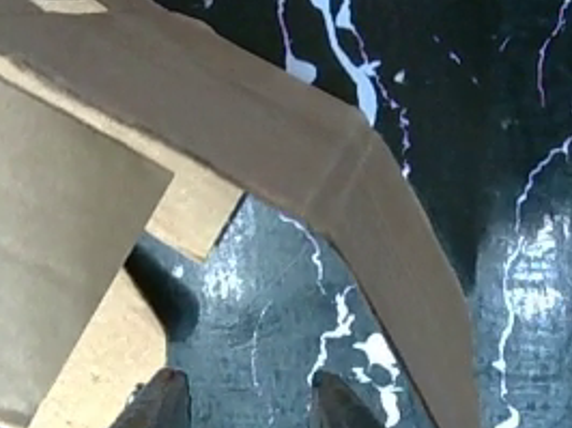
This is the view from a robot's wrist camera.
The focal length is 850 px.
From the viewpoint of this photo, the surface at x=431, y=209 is 190 millimetres away.
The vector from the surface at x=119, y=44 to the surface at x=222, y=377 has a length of 113 millimetres.
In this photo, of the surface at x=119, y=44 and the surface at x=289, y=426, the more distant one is the surface at x=289, y=426.
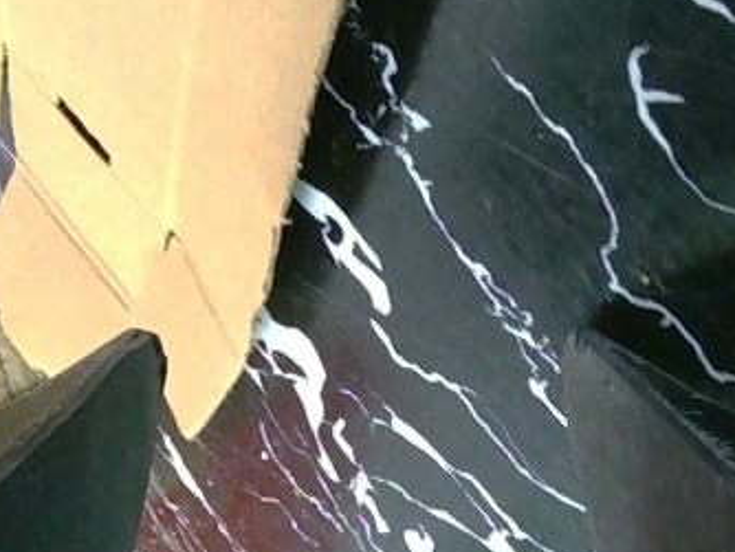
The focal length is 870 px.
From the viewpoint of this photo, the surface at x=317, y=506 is 260 millimetres away.
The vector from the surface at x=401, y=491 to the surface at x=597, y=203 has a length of 111 millimetres.
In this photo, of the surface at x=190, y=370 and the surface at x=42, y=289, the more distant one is the surface at x=42, y=289.
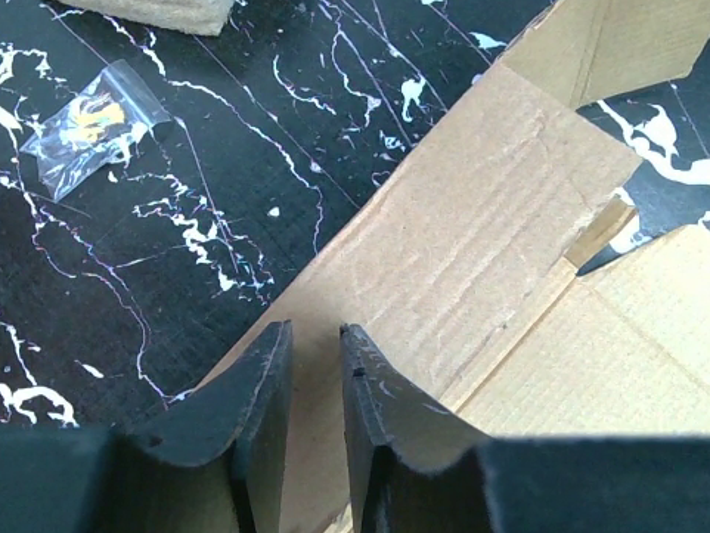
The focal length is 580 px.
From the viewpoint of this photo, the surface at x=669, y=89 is 261 millimetres away.
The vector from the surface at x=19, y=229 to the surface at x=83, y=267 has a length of 35 millimetres.
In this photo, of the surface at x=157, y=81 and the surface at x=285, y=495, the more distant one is the surface at x=157, y=81.
